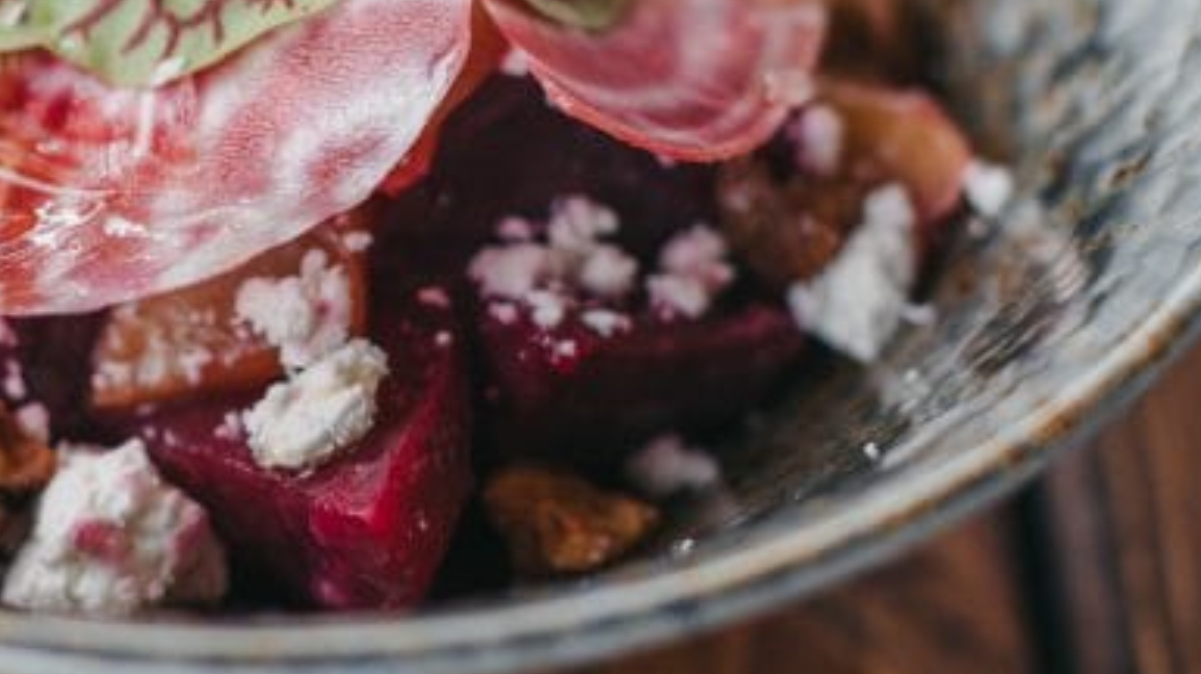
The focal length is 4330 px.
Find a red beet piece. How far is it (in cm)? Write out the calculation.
Position in the image: (625, 379)
Opposite edges: (485, 394), (800, 354)
Size in pixels = √((800 - 485)² + (394 - 354)²) = 318 px
True size ≈ 2.8 cm
Distance = focal length × true size / size in pixels = 4330 × 2.8 / 318 = 38.1 cm
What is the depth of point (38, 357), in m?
0.383
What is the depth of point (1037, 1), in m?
0.413
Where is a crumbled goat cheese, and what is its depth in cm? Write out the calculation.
Position in the image: (113, 541)
Opposite edges: (20, 553), (216, 535)
Size in pixels = √((216 - 20)² + (553 - 535)²) = 197 px
True size ≈ 1.7 cm
Distance = focal length × true size / size in pixels = 4330 × 1.7 / 197 = 37.4 cm
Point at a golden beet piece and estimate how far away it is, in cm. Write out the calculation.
Position in the image: (226, 335)
Opposite edges: (92, 388), (363, 263)
Size in pixels = √((363 - 92)² + (388 - 263)²) = 298 px
True size ≈ 2.6 cm
Distance = focal length × true size / size in pixels = 4330 × 2.6 / 298 = 37.8 cm
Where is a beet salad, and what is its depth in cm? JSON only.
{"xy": [263, 107], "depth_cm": 37.5}
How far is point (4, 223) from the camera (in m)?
0.378
